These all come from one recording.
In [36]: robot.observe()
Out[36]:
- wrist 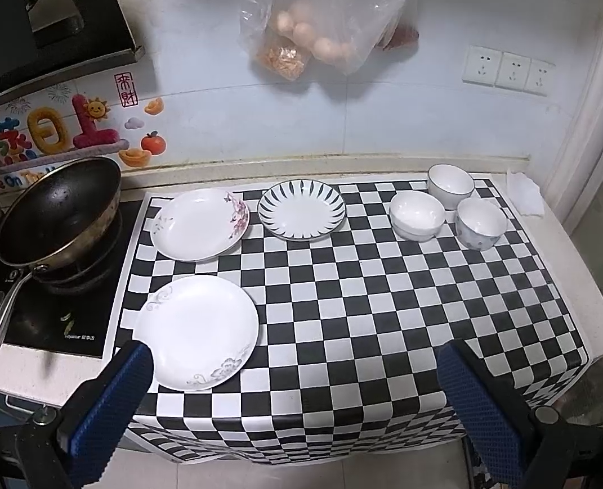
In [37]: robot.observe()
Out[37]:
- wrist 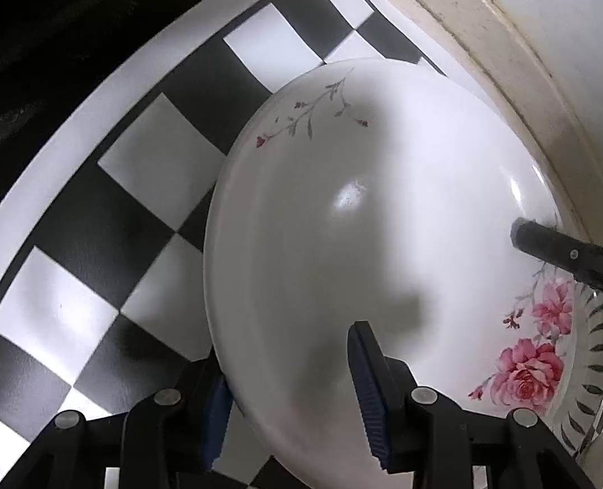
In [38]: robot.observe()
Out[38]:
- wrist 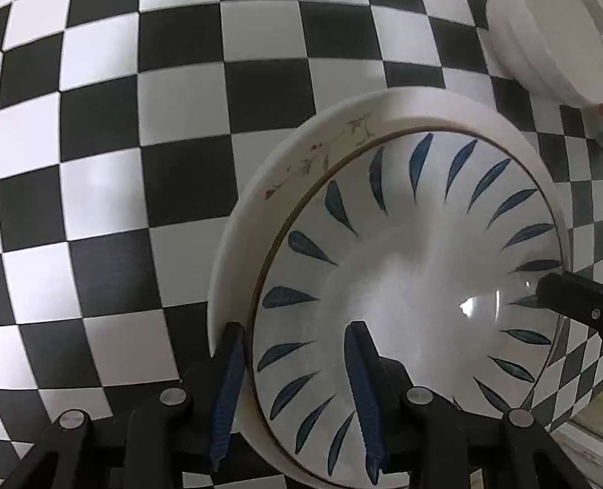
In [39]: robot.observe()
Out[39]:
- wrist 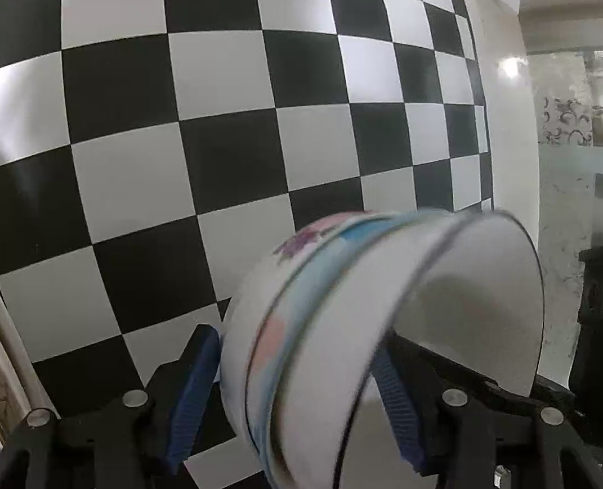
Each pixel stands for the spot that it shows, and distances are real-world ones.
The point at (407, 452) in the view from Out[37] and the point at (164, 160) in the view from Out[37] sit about 5.8 in from each other.
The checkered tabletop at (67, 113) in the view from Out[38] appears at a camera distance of 6.2 in.
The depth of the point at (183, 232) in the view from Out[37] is 5.9 in.
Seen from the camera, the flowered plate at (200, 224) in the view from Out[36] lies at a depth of 28.8 in.
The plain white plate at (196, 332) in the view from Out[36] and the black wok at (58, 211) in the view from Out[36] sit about 18.5 in from each other.
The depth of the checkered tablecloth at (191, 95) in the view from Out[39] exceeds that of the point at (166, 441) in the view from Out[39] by 2.5 in.
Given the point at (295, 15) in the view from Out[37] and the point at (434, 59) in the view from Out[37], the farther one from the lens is the point at (434, 59) in the view from Out[37].
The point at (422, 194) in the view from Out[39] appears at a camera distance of 8.6 in.
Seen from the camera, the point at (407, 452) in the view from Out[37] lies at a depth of 2.6 in.
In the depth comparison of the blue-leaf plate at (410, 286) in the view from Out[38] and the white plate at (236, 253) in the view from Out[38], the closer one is the white plate.
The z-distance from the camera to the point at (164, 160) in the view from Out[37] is 5.8 in.
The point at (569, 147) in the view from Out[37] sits 10.9 in from the camera.
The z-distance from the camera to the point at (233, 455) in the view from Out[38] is 7.8 in.
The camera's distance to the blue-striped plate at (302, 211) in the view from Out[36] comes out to 29.7 in.
